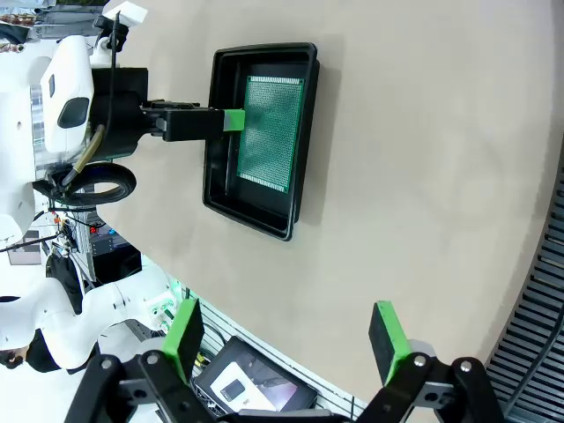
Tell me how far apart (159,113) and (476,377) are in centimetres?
29.4

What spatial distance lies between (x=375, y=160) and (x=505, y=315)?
176mm

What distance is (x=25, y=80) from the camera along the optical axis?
4.147ft

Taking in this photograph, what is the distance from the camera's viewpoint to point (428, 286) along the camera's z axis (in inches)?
9.93

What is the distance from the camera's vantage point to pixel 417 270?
25.7 centimetres

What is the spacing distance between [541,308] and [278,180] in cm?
27.9

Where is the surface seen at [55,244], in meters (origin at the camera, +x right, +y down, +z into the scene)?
(-1.550, 0.164, 1.777)

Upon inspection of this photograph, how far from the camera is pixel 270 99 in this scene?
32.2 centimetres

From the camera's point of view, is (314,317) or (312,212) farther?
(314,317)

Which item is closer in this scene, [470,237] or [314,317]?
[470,237]

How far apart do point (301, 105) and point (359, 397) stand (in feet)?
1.066

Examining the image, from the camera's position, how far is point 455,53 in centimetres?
19.5

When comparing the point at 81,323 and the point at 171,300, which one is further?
the point at 171,300

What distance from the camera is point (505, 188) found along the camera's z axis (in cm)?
19.5

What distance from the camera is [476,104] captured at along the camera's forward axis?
196 mm

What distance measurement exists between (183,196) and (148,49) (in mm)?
281

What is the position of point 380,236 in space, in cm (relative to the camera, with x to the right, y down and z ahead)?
(8.9, 1.4, 27.5)

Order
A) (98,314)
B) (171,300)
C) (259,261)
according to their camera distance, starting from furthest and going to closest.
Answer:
1. (171,300)
2. (98,314)
3. (259,261)

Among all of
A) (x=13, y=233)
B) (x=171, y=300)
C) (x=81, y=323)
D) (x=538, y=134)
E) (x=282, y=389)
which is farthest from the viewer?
(x=171, y=300)

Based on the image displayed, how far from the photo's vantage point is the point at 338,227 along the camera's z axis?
0.302 m

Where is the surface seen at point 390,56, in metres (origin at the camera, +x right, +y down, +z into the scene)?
(0.092, -0.138, 0.230)

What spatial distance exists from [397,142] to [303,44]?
120 millimetres

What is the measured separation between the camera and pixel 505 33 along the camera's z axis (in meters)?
0.163
